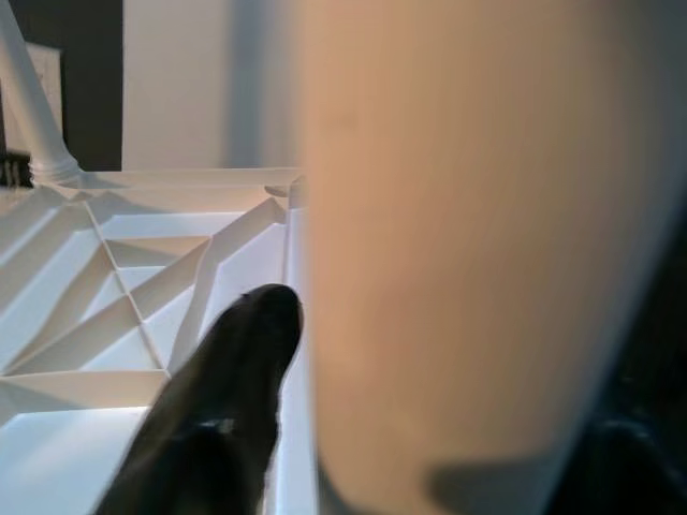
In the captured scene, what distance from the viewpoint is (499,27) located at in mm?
45

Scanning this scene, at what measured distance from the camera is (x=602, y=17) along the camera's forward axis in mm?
44

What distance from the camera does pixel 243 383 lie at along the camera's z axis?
67 mm

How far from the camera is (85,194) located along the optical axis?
0.55 metres

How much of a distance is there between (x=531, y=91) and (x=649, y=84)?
1.3cm

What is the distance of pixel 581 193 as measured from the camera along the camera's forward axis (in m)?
0.05

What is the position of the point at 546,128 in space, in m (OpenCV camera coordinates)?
(0.023, -0.014, 0.048)

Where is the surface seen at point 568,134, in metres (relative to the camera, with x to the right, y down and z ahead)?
(0.025, -0.013, 0.048)

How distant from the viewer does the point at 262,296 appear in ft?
0.29

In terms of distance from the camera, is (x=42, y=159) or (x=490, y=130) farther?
(x=42, y=159)

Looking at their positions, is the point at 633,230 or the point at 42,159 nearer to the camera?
the point at 633,230

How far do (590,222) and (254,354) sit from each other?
0.176 ft

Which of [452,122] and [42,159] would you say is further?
[42,159]

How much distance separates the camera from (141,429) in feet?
0.21

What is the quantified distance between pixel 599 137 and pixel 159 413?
0.07 meters

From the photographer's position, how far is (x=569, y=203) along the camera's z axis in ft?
0.17

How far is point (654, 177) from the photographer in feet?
0.17

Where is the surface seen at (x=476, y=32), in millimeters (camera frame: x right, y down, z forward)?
(15, -24, 46)
